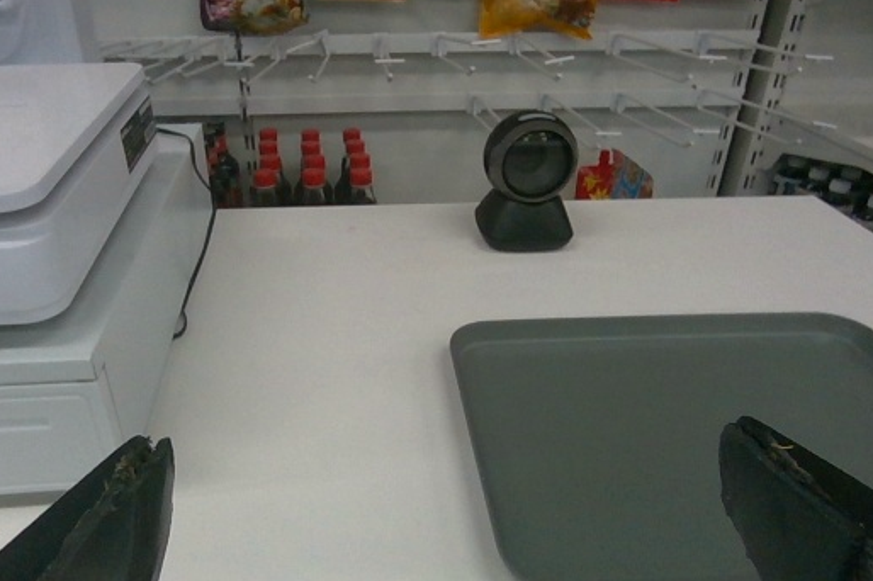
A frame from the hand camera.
finger alignment to the tray: 109 mm to the right, 238 mm down
jaw tips to the tray forward along the gripper's pointing direction: 222 mm
